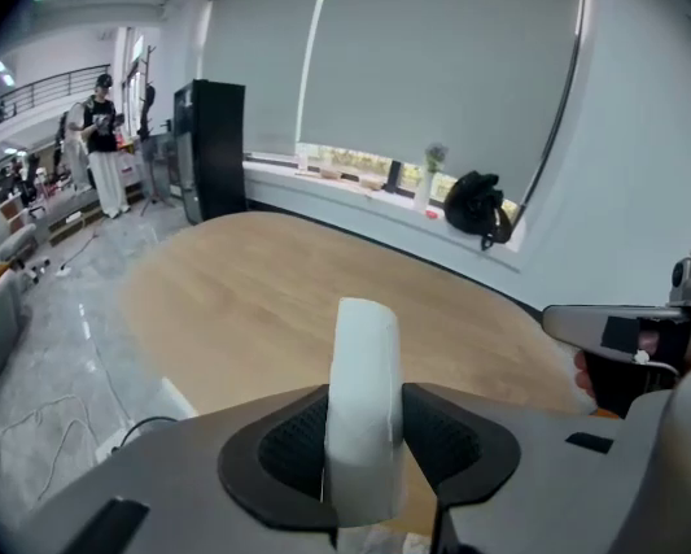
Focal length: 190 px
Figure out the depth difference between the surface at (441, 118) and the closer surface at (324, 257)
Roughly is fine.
49 cm.
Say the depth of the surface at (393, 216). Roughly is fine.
I'd estimate 120 cm.
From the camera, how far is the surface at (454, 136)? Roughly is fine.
About 95 cm.
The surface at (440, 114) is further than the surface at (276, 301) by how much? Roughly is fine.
Just about 60 cm.
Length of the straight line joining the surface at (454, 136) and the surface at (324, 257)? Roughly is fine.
It's about 118 cm.
